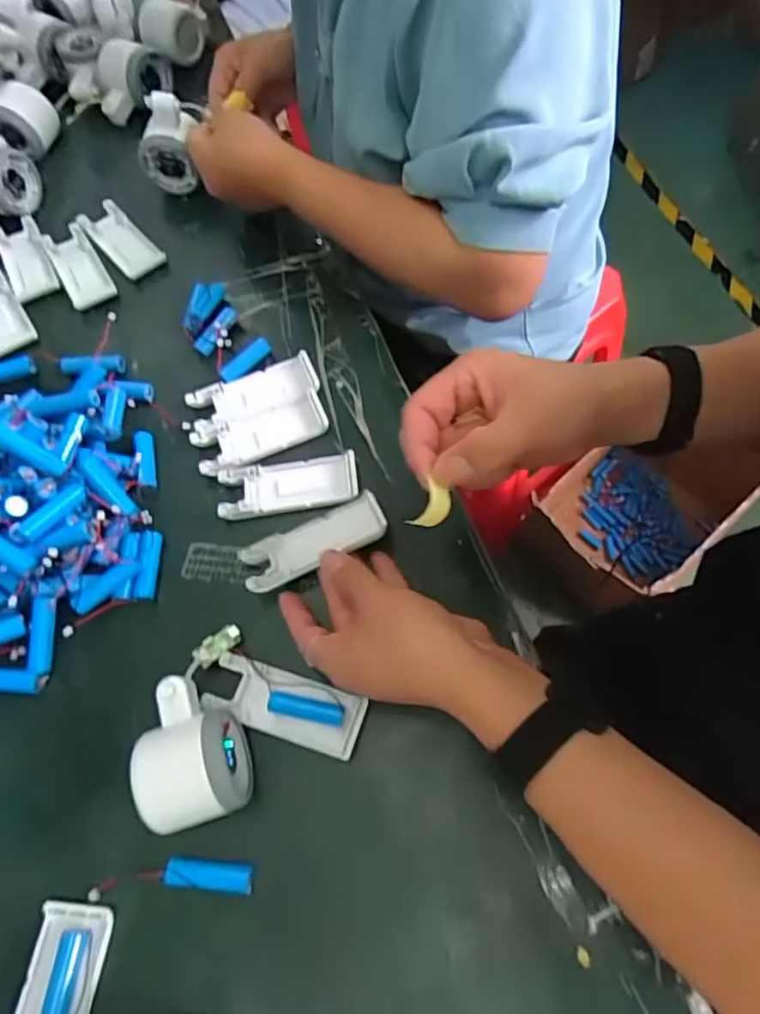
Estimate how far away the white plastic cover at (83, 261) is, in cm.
58.8
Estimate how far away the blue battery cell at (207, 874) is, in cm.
37.0
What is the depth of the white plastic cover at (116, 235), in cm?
60.3
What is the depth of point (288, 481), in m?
0.472
